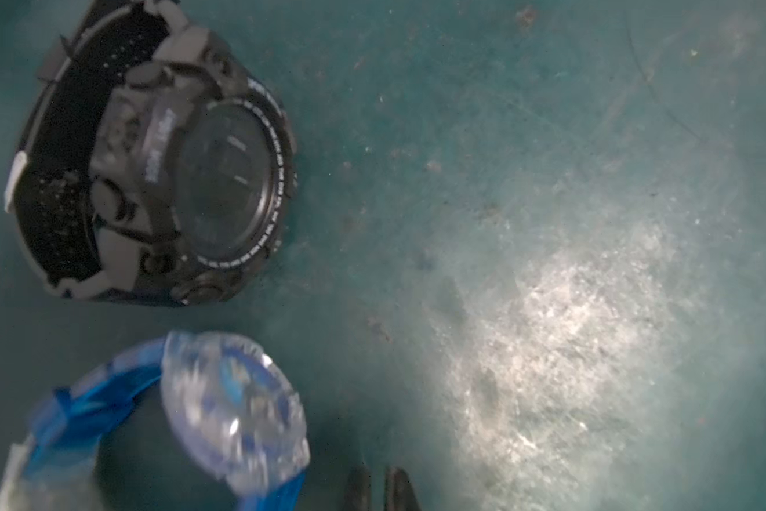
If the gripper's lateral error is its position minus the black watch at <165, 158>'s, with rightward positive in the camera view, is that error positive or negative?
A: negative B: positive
B

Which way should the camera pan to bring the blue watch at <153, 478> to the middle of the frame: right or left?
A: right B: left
B

